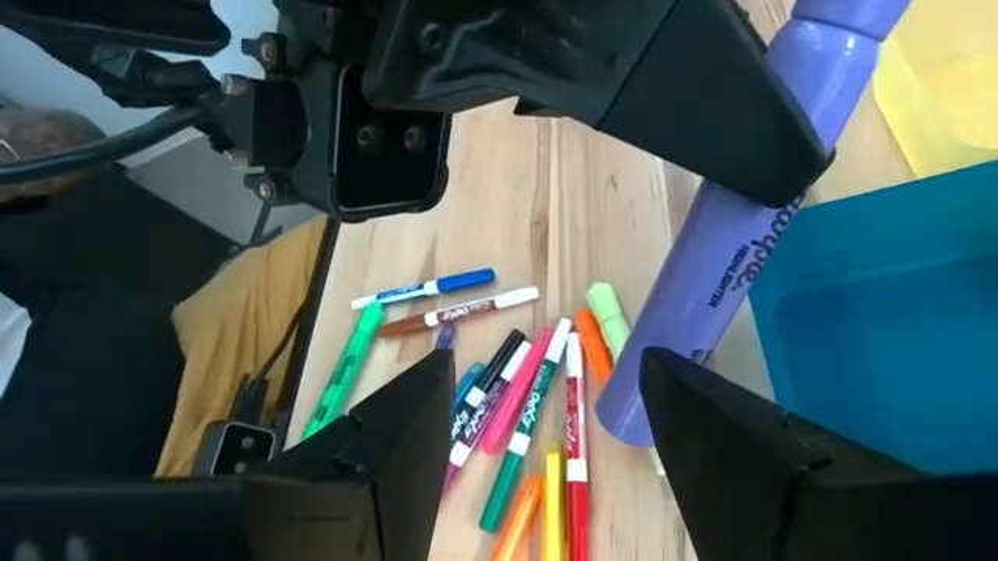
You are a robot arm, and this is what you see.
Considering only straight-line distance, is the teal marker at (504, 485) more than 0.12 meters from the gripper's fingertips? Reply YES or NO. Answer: YES
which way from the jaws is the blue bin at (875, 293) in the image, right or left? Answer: right
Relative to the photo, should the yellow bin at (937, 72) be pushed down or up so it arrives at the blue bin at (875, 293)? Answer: down
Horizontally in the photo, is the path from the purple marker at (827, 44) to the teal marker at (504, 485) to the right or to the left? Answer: left
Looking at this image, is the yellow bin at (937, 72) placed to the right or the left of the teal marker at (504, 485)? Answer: right
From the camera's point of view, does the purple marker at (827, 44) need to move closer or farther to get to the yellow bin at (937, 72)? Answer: farther
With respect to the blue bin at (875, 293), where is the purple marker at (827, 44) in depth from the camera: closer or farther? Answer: closer
